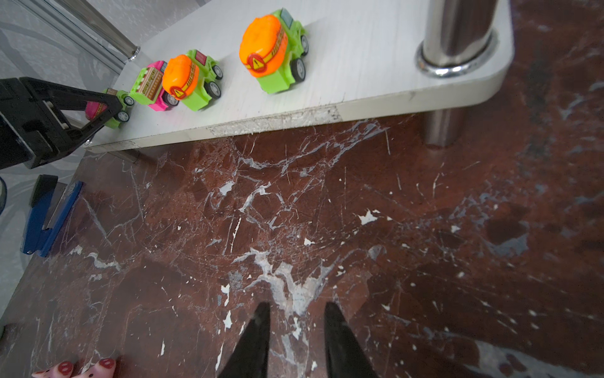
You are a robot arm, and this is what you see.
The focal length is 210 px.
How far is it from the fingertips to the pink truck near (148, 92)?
I estimate 22.2 centimetres.
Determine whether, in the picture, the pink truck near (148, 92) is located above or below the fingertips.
The pink truck near (148, 92) appears above the fingertips in the picture.
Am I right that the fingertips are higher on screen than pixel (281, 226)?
No.
